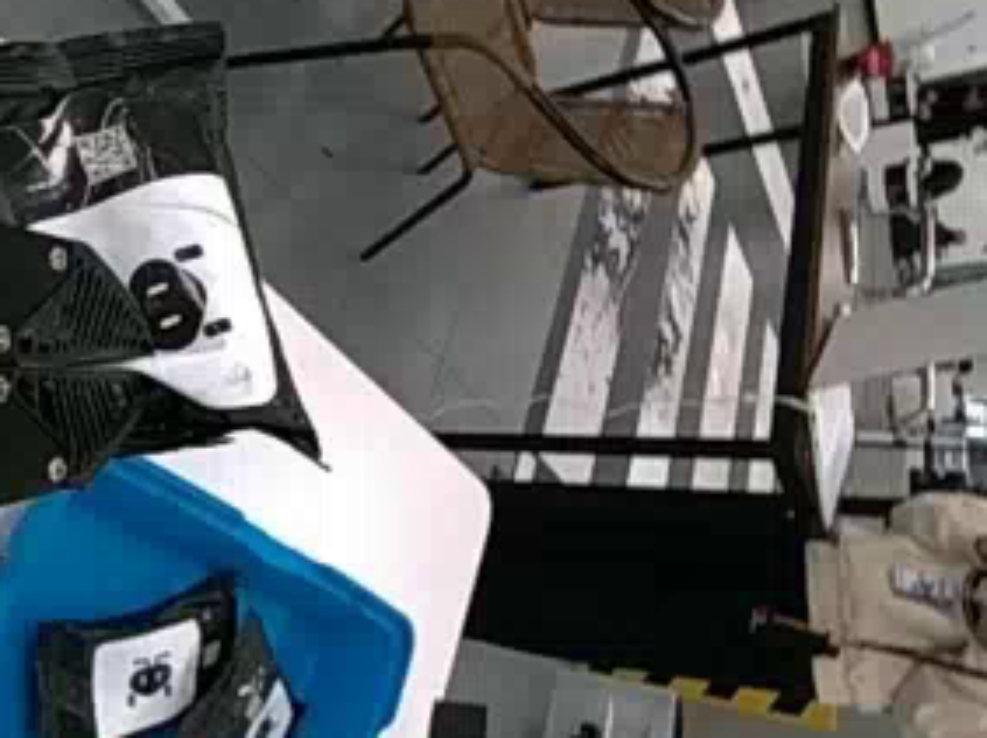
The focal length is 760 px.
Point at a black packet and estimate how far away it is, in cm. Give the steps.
Pixel: (127, 669)
Endpoints: (41, 707), (230, 656)
Size in pixels = sqrt((230 - 41)^2 + (707 - 656)^2) = 196 px
Real size: about 11.5 cm
Depth = focal length * real size / size in pixels = 760 * 11.5 / 196 = 44.6 cm
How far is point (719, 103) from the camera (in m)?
4.435
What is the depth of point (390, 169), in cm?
194.2
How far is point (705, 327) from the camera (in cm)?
390.0
